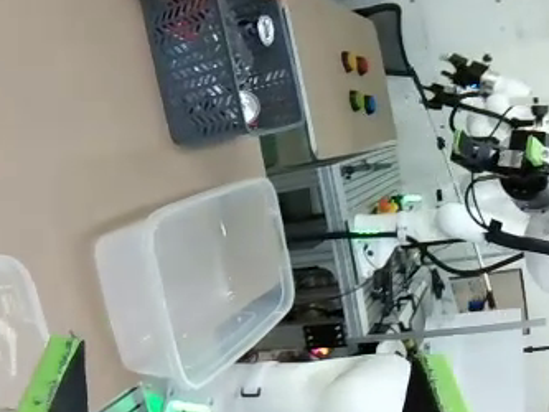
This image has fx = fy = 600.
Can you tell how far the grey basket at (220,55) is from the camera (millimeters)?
I'd say 767 mm.

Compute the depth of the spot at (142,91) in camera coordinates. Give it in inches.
The depth is 31.6 in.

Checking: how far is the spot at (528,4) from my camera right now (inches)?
The depth is 125.8 in.

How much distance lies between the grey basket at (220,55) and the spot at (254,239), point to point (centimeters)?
roughly 33.1 cm

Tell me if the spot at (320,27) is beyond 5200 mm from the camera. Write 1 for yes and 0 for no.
0

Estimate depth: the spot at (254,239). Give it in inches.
Somewhere near 38.4 in.

